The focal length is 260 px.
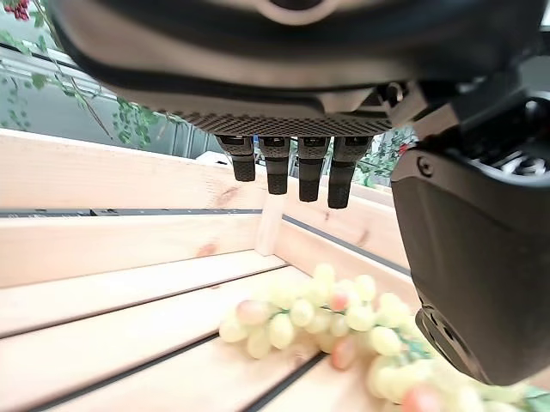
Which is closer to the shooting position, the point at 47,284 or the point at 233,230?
the point at 47,284

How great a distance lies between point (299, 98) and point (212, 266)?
0.321m

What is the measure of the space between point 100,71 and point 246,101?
0.028 m

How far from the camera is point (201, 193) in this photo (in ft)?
1.208

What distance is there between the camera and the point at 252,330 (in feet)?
0.684

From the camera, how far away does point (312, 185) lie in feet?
0.571

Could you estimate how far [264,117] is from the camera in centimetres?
6.7

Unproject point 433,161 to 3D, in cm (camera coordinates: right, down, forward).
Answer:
(3.4, -1.3, 6.2)

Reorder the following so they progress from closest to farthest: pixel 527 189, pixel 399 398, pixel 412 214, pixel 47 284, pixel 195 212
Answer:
pixel 527 189
pixel 412 214
pixel 399 398
pixel 47 284
pixel 195 212

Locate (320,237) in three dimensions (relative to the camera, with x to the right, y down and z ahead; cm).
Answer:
(5.0, 3.3, 39.1)

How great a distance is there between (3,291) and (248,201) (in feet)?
0.963

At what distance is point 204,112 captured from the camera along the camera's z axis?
2.49 inches

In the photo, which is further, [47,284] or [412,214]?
[47,284]

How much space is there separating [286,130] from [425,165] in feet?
0.132

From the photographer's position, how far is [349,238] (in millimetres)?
369

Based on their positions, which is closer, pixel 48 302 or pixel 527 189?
pixel 527 189

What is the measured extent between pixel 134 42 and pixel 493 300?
9.2cm

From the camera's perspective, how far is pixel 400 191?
3.05 inches

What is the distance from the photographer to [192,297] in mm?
270

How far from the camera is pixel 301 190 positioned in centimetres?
17.7

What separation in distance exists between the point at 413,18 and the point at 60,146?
0.306 m

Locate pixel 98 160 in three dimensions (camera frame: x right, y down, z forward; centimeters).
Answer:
(-19.3, -5.6, 26.7)

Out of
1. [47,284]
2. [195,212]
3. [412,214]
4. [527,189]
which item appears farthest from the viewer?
[195,212]
